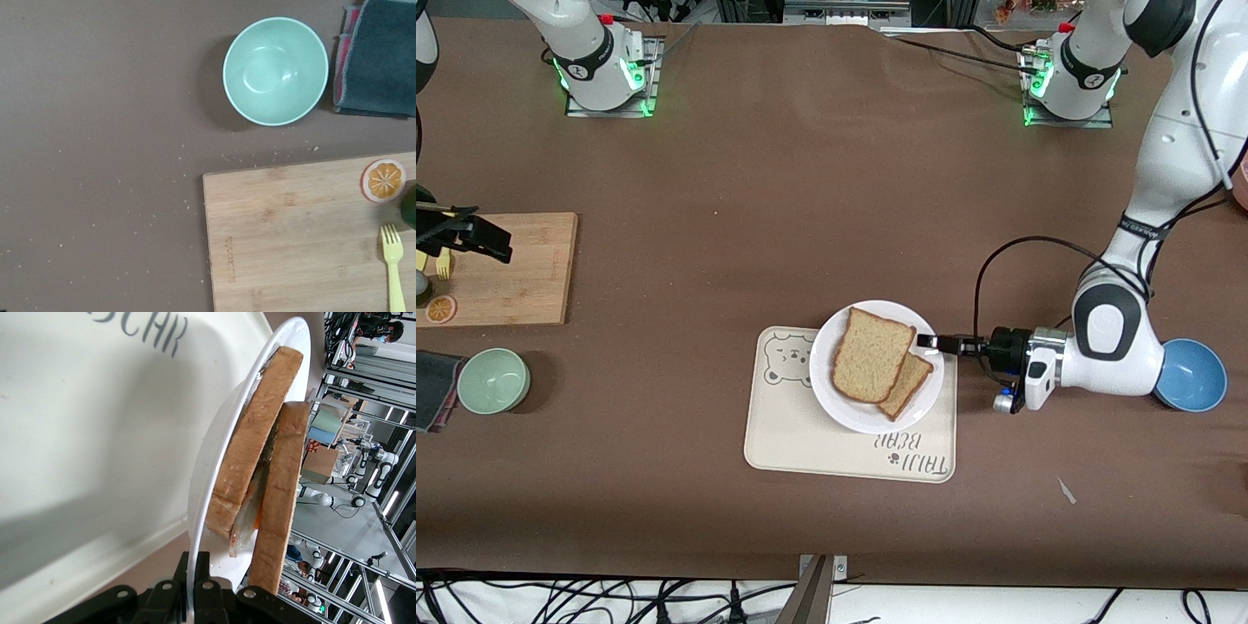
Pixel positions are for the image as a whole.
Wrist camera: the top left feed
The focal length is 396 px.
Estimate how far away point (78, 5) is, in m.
0.48
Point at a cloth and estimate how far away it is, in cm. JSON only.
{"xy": [390, 55], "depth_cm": 47.4}
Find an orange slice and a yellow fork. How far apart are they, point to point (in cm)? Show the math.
Orange slice: at (383, 180), depth ≈ 50.6 cm
Yellow fork: at (395, 275), depth ≈ 53.4 cm
Gap in the image plane ≈ 13.4 cm
Depth gap = 53.4 - 50.6 = 2.8 cm
Straight-line distance = √(gap in the image plane² + depth gap²) = √(13.4² + 2.8²) = 13.7 cm
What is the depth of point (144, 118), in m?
0.51
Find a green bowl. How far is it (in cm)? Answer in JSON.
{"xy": [275, 72], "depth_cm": 48.4}
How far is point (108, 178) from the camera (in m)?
0.53
